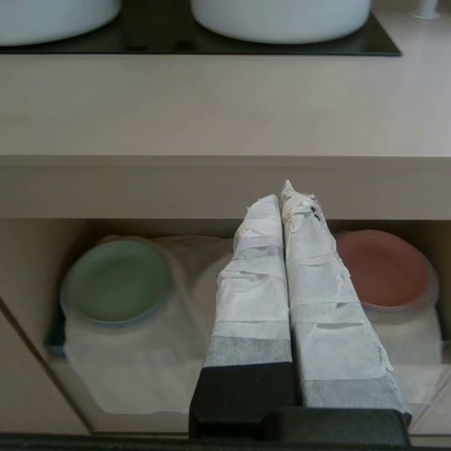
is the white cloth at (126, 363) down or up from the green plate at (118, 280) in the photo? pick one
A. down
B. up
A. down
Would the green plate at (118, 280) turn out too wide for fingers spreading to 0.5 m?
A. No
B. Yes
A. No
